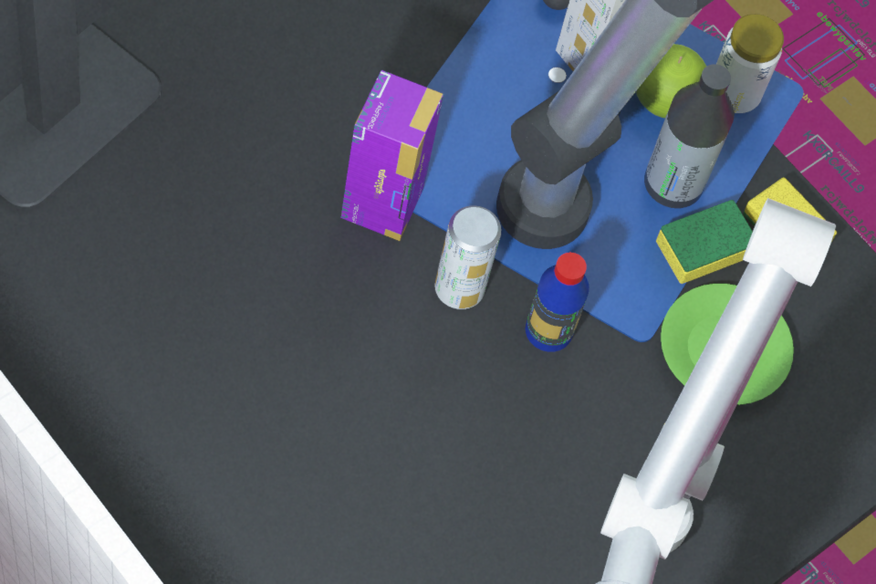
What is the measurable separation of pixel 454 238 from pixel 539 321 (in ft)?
0.44

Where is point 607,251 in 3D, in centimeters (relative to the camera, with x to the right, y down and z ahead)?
(18.1, -4.3, 241.3)

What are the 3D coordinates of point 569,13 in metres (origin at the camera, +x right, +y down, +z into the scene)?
(0.143, -0.303, 2.454)

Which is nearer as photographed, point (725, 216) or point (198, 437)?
point (198, 437)

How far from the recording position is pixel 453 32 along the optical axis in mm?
2525

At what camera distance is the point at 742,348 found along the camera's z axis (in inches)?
73.94

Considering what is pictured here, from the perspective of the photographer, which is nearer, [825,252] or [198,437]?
[825,252]

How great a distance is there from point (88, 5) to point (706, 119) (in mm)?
649

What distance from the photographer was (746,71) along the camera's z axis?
2434 millimetres

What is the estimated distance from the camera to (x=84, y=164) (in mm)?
2388

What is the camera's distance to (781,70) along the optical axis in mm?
3571

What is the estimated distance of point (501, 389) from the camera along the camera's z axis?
2327 millimetres

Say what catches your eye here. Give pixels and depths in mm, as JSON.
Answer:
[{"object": "bottle", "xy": [691, 140], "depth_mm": 2327}, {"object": "sponge", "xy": [704, 241], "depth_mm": 2395}]

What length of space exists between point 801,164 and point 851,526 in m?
1.27

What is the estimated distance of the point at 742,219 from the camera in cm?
241.3

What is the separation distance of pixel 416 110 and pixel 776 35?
436 millimetres

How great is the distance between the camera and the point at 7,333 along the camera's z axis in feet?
7.53

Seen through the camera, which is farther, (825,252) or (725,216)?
(725,216)
